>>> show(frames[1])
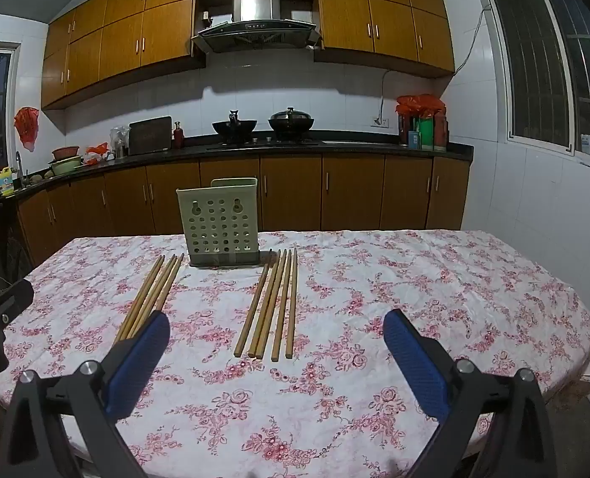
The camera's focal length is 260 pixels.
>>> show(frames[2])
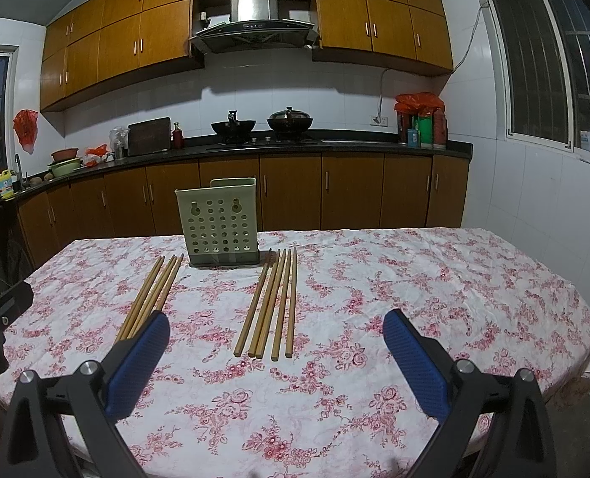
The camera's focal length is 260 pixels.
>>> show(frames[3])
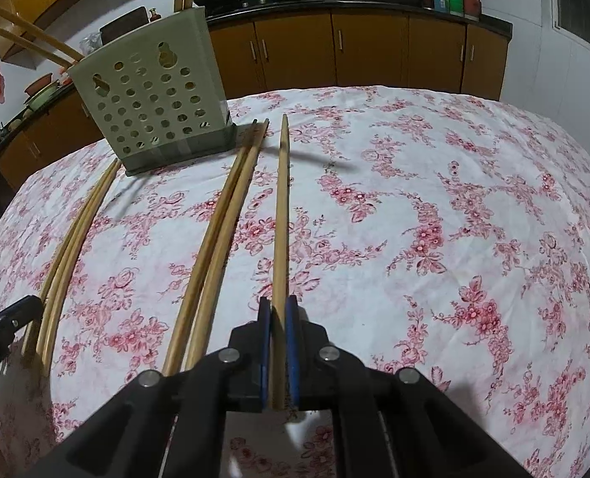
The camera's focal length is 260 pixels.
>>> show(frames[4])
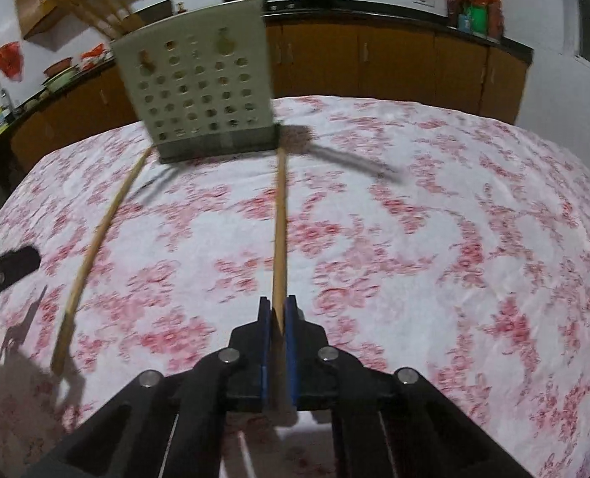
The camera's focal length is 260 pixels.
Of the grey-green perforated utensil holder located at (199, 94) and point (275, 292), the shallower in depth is point (275, 292).
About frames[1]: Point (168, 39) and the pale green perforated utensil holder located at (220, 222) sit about 1813 millimetres from each other.
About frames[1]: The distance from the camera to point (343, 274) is 433 millimetres.
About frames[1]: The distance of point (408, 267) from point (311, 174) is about 1209 millimetres.
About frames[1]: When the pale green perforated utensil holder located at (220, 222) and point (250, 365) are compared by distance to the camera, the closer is point (250, 365).
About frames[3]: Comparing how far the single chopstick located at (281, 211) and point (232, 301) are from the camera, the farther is the single chopstick located at (281, 211).
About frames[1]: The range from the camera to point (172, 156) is 1459 millimetres.
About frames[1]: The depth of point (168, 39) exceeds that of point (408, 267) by 818 millimetres.
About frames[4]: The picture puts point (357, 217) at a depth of 173 millimetres.
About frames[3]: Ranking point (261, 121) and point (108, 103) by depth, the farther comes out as point (261, 121).
